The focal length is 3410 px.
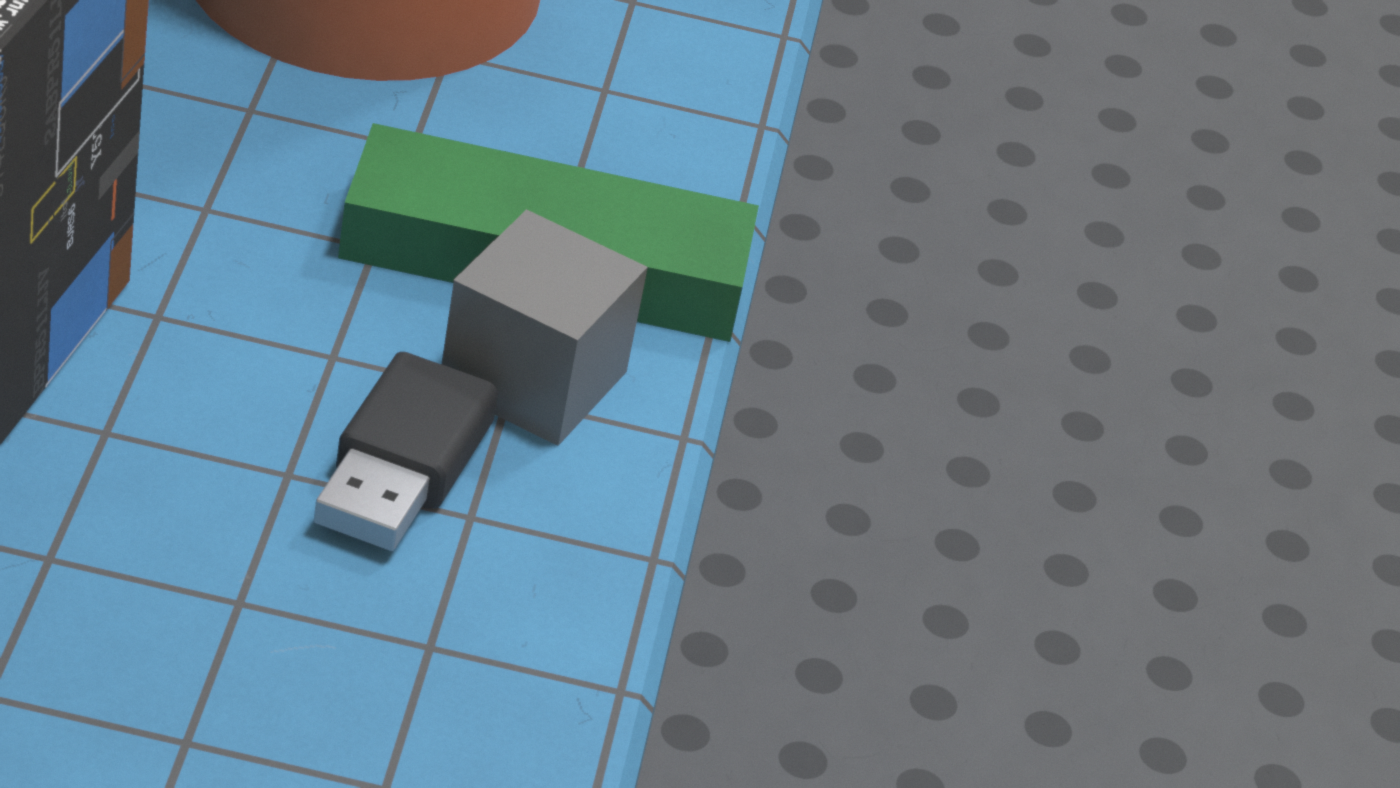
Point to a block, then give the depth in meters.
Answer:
[545,323], 0.478 meters

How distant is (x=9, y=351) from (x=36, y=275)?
0.43 inches

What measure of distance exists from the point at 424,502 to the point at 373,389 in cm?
1.8

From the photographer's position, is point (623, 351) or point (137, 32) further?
point (623, 351)

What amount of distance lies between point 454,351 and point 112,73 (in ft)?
0.210

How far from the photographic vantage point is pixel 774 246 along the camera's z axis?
74.00 inches

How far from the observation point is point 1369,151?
2.040 metres

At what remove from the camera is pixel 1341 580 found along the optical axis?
175.1 centimetres

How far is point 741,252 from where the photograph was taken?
512mm

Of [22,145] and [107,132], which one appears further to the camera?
[107,132]

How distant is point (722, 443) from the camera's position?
1752mm

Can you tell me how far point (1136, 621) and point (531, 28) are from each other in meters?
1.178

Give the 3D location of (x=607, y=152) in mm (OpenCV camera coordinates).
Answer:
(-15, -38, 543)

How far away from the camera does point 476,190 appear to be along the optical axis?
20.20 inches

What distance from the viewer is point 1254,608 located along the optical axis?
1.724 meters

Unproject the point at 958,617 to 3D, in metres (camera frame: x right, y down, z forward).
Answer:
(0.128, 0.110, 1.685)

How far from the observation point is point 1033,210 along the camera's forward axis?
6.372ft

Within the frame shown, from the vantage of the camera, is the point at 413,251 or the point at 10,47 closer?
the point at 10,47
